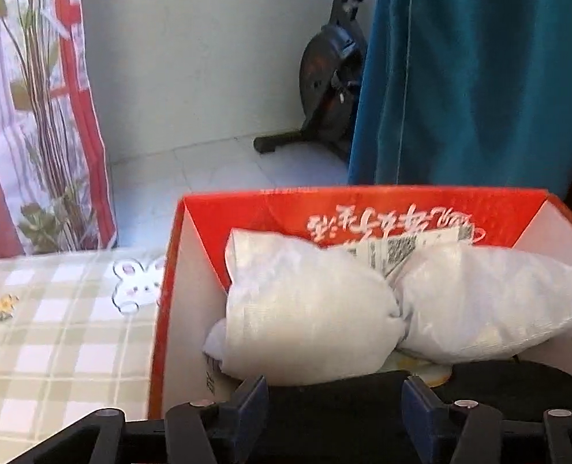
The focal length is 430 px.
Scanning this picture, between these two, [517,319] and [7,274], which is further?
[7,274]

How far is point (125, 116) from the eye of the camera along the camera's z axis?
72.16 inches

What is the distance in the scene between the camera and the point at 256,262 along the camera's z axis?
28.2 cm

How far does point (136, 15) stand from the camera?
1602 millimetres

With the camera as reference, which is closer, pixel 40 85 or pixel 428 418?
pixel 428 418

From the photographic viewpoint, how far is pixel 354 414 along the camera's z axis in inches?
8.63

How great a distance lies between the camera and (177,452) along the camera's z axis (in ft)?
0.242

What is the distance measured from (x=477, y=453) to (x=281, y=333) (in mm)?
181

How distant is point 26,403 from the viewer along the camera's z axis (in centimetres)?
29.4

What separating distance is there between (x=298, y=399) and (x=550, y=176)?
1.437ft

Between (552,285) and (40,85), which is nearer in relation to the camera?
(552,285)

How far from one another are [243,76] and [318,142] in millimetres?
469

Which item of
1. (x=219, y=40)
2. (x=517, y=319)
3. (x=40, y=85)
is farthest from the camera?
(x=219, y=40)

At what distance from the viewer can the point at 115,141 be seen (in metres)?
1.877

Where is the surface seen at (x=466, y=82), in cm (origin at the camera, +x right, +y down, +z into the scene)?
(18.8, -16.7, 41.7)

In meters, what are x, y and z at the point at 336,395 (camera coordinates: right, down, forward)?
(0.028, 0.093, 0.231)

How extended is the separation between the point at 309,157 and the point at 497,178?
1429mm

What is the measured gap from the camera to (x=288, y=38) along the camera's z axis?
185.0 centimetres

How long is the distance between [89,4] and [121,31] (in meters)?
0.202

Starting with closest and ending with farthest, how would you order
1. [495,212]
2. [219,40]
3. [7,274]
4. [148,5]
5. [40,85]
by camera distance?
1. [495,212]
2. [7,274]
3. [40,85]
4. [148,5]
5. [219,40]

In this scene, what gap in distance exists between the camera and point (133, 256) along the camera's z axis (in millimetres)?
464

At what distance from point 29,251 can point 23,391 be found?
406 mm

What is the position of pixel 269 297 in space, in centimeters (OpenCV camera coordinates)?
(-1.0, 3.9, 25.3)
